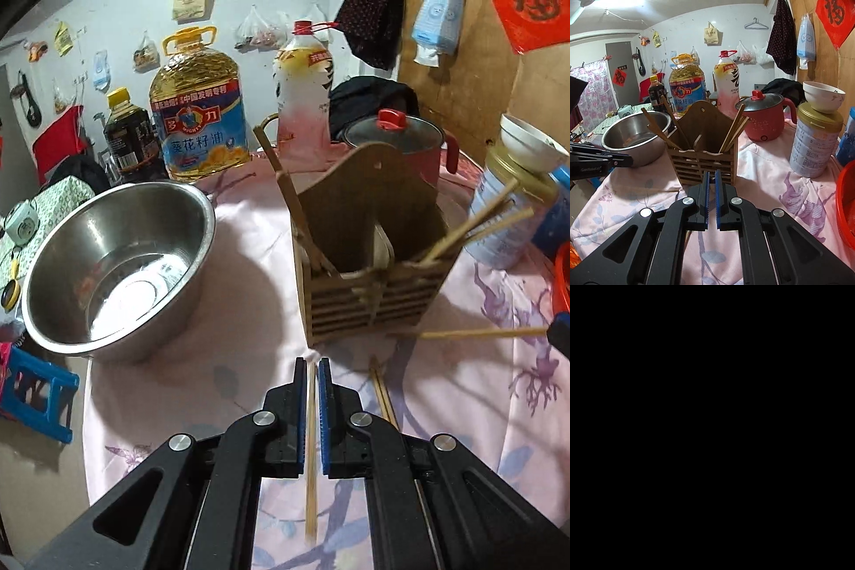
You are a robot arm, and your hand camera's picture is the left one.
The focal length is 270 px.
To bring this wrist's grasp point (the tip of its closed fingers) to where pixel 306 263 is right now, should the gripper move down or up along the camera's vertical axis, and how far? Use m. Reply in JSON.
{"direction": "up", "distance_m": 0.057}

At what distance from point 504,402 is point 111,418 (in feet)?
1.57

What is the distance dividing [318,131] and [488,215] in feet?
1.20

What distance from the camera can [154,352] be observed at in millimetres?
301

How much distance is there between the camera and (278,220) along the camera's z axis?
0.43 metres

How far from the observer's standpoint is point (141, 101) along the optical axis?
1736 mm

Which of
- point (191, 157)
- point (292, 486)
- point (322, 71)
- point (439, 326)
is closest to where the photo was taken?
point (292, 486)

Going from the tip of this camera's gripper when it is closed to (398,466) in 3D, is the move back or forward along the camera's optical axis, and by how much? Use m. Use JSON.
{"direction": "back", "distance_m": 0.078}

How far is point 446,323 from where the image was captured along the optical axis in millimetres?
297

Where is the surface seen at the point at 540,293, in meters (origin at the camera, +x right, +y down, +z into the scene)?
(0.418, 0.008, 0.296)

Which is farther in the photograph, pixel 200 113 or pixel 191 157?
pixel 191 157

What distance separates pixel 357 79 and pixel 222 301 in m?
1.00

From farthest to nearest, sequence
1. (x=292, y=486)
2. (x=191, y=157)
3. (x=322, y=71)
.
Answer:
(x=191, y=157) → (x=322, y=71) → (x=292, y=486)

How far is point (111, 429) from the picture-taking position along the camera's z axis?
0.785 ft

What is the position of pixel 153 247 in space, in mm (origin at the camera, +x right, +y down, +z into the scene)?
(-208, -60, 388)

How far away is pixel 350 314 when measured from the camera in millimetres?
253

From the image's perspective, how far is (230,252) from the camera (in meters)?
0.40

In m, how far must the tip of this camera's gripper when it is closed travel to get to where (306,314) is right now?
0.12

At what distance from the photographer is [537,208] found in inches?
9.34

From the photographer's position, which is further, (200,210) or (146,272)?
(146,272)

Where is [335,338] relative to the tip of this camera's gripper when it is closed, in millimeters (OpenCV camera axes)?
(42, 18, 164)

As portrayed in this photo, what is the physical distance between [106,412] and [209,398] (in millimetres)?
145

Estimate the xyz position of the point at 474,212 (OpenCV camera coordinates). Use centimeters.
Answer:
(29.7, -12.2, 34.3)

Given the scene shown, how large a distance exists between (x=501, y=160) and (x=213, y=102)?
442 mm

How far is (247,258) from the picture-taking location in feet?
1.27

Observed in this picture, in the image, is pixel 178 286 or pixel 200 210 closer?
pixel 178 286

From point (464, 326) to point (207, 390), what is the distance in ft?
1.07
